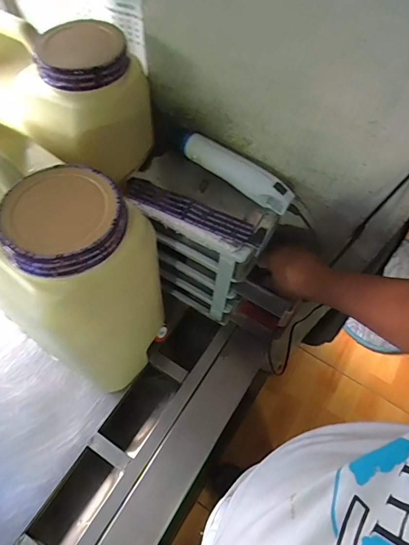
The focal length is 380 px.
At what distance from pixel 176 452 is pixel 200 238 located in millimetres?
394

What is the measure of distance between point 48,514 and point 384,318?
0.611 m

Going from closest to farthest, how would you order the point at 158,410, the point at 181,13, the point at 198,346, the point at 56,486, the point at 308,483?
the point at 308,483 < the point at 181,13 < the point at 56,486 < the point at 158,410 < the point at 198,346

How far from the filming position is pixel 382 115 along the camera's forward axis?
42.9cm

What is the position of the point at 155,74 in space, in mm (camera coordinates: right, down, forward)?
(-71, -288, 558)

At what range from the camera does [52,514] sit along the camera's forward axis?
63.6cm

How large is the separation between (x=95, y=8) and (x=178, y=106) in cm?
19.6

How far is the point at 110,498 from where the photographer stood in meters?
0.607

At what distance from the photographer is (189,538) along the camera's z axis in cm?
104.8

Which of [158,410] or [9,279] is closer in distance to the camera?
[9,279]

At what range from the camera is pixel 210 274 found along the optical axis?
643 millimetres

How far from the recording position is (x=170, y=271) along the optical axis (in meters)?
0.706

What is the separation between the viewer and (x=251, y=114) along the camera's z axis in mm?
531

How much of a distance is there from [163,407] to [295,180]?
455 millimetres

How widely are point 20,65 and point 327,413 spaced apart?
3.890 feet

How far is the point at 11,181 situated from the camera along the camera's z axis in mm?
399

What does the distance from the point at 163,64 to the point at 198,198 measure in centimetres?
19.1

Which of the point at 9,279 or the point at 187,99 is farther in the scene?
the point at 187,99

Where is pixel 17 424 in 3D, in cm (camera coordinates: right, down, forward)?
(-31.8, 25.8, 65.1)

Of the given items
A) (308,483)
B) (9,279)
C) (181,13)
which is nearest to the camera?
(308,483)

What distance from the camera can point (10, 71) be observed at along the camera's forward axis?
53.9 centimetres

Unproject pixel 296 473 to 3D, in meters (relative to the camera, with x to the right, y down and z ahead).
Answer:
(0.077, 0.167, 0.319)

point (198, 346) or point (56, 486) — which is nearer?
point (56, 486)
